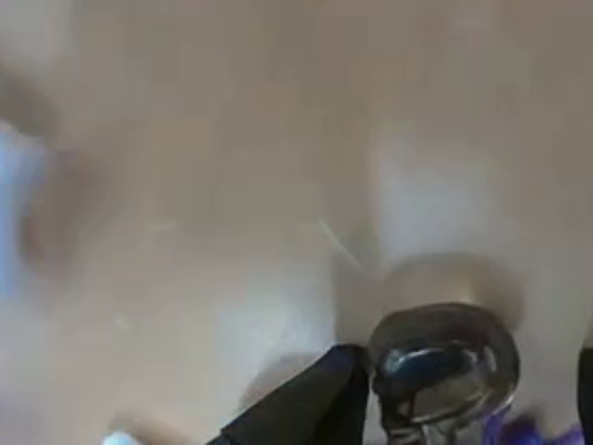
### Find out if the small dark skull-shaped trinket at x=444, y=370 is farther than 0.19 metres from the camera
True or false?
False

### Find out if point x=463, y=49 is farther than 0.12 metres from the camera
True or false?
False

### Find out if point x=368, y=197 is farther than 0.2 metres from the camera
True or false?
False

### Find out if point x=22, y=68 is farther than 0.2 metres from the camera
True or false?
False

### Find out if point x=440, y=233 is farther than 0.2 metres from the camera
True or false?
False

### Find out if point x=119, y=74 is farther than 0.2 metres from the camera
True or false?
False

